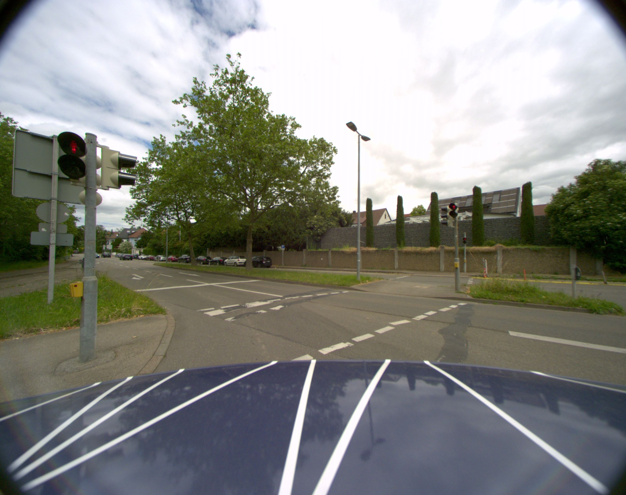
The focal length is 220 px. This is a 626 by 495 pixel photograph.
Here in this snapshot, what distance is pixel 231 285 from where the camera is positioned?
39.5 ft

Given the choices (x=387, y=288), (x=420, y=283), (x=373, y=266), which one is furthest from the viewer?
(x=373, y=266)

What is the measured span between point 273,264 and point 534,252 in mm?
26221

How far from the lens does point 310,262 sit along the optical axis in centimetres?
2863

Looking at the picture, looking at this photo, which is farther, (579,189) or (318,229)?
(318,229)

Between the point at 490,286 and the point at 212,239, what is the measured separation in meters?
43.6

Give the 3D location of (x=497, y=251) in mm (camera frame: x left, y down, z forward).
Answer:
(-14997, 171, 18034)

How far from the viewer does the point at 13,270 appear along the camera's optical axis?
2060cm

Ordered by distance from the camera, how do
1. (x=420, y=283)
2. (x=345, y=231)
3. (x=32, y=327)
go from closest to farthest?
(x=32, y=327) < (x=420, y=283) < (x=345, y=231)

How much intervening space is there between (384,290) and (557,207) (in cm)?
1668

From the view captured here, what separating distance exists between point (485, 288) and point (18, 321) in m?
12.9

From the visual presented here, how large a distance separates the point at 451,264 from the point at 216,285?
19.1 metres

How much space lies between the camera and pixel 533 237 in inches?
719

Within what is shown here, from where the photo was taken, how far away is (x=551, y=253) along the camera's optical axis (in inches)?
652

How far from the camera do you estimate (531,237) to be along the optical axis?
718 inches

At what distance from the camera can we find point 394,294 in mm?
9052

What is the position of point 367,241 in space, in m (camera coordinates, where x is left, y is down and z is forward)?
(-6.33, -0.98, 26.00)

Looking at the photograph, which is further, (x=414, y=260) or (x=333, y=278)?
(x=414, y=260)

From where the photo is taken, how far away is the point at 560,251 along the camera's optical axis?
53.6ft

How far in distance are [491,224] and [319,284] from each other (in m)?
19.5

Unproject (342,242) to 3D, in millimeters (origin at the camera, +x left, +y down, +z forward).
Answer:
(-3776, -1014, 29528)

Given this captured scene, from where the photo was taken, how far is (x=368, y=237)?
85.0 feet

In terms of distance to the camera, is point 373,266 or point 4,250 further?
point 4,250
